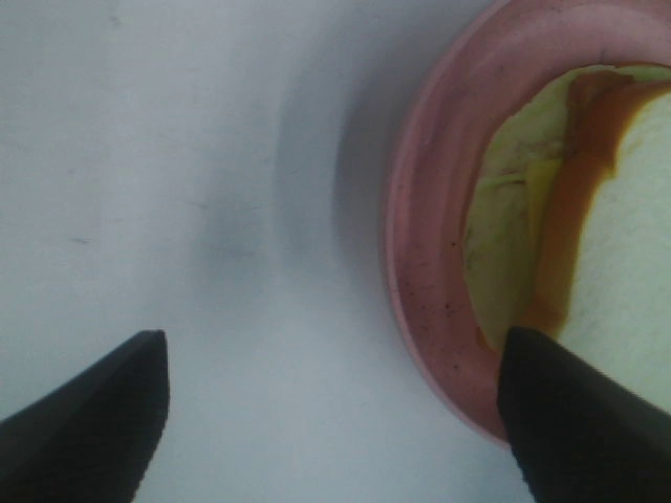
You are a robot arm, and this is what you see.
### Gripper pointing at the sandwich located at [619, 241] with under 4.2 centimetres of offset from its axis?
no

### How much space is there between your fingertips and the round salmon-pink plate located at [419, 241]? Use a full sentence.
Distance from the claw tips to the round salmon-pink plate located at [419, 241] is estimated at 10.5 centimetres.

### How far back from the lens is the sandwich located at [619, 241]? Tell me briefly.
The depth of the sandwich located at [619, 241] is 19.1 centimetres.

